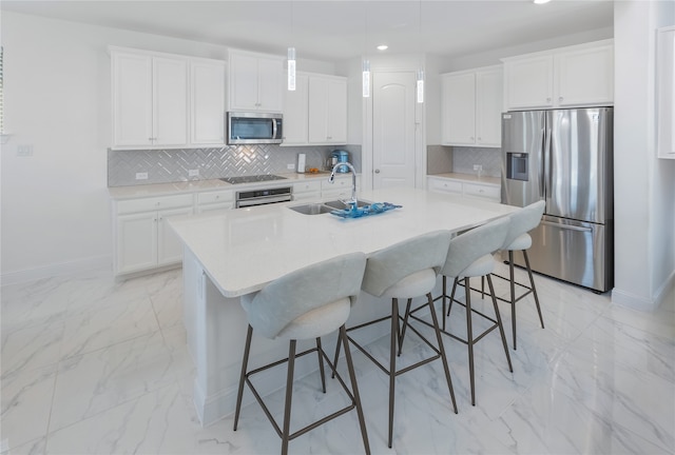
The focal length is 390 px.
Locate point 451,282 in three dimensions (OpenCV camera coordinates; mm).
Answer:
(1008, 488, 3473)

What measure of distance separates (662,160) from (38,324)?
5.21 meters

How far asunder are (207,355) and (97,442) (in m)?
0.62

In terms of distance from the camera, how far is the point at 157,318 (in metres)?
3.16

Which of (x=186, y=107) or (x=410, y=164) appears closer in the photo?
(x=186, y=107)

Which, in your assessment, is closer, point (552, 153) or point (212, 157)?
point (552, 153)

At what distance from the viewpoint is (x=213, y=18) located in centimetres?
380

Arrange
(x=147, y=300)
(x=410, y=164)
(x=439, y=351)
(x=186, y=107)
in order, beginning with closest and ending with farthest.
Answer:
1. (x=439, y=351)
2. (x=147, y=300)
3. (x=186, y=107)
4. (x=410, y=164)

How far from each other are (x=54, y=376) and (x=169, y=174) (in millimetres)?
2701

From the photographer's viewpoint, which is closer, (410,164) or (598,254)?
(598,254)

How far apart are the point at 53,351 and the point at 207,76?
308 centimetres

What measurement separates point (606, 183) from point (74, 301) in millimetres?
4815

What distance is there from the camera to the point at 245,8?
3.57 m

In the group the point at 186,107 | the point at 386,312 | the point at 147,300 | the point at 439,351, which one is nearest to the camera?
the point at 439,351

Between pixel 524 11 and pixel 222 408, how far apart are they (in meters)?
4.08

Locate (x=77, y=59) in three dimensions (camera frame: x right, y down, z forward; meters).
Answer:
(-2.61, -1.69, 3.96)

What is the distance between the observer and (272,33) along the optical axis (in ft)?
14.0

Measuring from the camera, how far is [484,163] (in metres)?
5.38

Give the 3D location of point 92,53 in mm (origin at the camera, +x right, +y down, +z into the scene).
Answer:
(-2501, -1780, 4020)

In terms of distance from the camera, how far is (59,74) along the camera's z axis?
12.7ft

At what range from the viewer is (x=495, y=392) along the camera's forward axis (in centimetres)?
222

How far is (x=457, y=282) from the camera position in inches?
116

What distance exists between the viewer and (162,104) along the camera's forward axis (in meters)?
4.12
